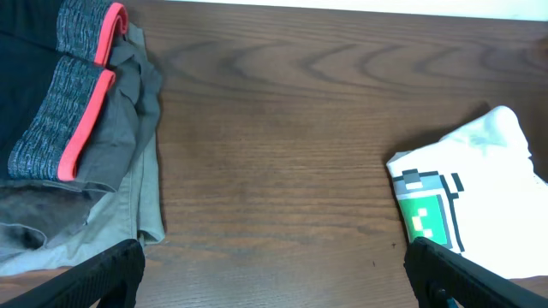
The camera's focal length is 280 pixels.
From this vantage point, how far off is the surface at column 246, row 66? In m, please. Leave out the unit.
0.392
Given the surface at column 2, row 121 and the surface at column 68, row 43, return the one closer to the camera.
surface at column 2, row 121
Say whether the surface at column 257, row 81 sits closer to the lens than the surface at column 7, row 162 does. Yes or no?
no
I want to know how far the surface at column 388, row 131 is from the camera. In m, please. Leave out the unit.
0.413
